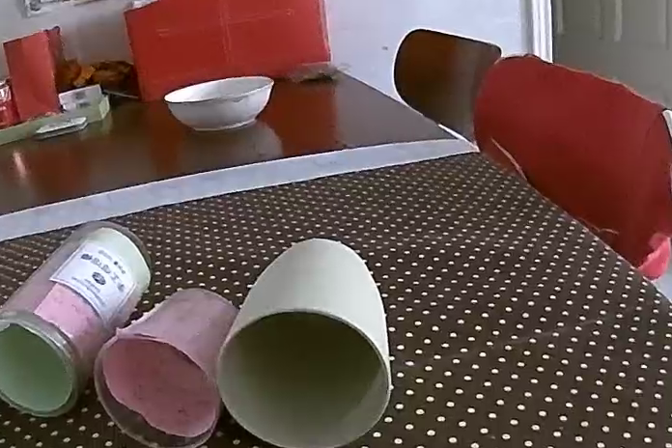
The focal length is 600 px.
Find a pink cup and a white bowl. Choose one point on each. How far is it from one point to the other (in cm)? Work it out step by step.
Pink cup: at (156, 375), depth ≈ 30.8 cm
White bowl: at (215, 104), depth ≈ 83.0 cm
Gap across the image ≈ 33.0 cm
Depth gap = 83.0 - 30.8 = 52.2 cm
Total distance = √(gap across the image² + depth gap²) = √(33.0² + 52.2²) = 61.8 cm
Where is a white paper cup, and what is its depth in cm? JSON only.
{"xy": [307, 349], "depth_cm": 31.5}
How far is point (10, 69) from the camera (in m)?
1.144
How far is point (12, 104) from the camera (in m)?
1.166
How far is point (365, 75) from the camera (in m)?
1.407
